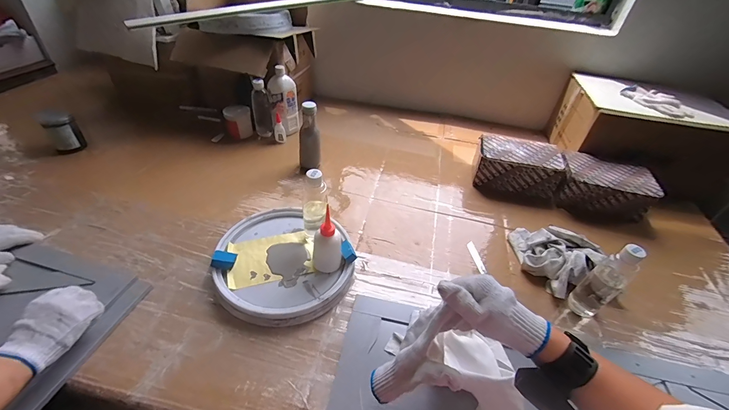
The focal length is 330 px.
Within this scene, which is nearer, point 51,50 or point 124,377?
point 124,377

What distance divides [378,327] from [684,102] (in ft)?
3.969

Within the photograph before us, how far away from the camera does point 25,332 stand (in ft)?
1.579

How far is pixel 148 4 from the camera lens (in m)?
1.041

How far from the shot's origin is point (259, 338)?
0.612m

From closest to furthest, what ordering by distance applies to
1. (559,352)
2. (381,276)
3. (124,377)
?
(559,352), (124,377), (381,276)

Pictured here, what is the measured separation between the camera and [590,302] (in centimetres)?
70.2

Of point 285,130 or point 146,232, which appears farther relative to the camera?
point 285,130

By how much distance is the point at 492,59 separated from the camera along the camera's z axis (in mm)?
1311

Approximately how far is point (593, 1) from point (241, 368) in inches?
62.22

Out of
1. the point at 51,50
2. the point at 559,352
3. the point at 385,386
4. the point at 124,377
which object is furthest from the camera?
the point at 51,50

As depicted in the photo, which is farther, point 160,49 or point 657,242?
point 160,49

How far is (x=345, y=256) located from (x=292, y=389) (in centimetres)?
26.8

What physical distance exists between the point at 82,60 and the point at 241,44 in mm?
1045

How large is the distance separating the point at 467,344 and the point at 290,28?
1154 millimetres

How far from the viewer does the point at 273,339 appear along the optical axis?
615 millimetres

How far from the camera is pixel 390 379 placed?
442 mm

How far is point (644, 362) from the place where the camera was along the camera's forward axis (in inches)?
24.72

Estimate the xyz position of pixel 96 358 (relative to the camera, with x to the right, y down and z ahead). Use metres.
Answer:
(-0.458, 0.262, 0.562)

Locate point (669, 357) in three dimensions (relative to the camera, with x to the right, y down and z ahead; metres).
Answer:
(0.595, 0.298, 0.642)

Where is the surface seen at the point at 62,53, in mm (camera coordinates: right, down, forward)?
(-1378, -692, 1503)

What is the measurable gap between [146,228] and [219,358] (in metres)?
0.417

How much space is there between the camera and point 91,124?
164.2cm
